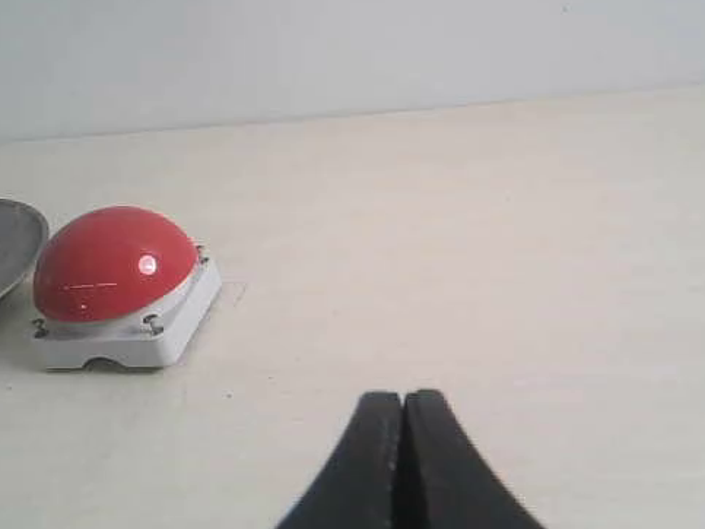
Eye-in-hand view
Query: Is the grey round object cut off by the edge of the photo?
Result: Yes, at the left edge.
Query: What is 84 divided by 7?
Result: 84 divided by 7 is 12.
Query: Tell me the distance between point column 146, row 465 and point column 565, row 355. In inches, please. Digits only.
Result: 8.6
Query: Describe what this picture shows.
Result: A red dome-shaped button on a white base sits on a pale tabletop, with part of a grey round object at the left edge and dark gripper fingers at the bottom.
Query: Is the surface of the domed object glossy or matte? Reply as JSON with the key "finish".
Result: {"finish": "glossy"}
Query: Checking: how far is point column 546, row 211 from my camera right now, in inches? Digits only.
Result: 19.5
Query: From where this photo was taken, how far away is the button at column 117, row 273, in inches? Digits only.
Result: 15.6
